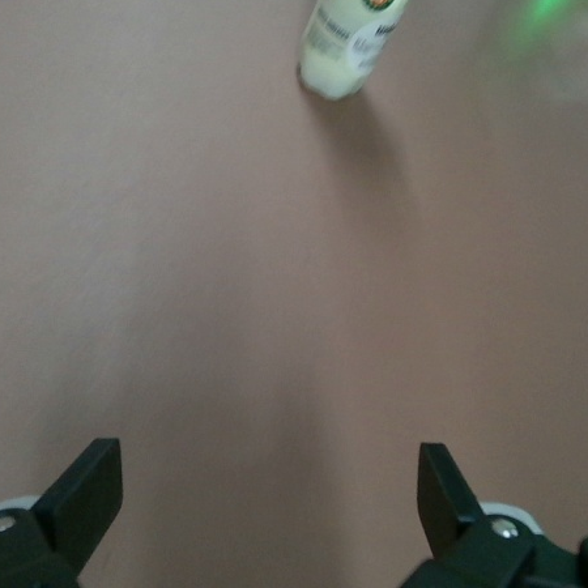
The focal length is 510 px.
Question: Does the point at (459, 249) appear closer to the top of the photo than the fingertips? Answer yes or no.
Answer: yes

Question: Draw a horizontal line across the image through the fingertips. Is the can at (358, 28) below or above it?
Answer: above

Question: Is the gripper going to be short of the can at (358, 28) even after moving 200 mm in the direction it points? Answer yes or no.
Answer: yes

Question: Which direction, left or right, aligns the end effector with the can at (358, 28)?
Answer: right

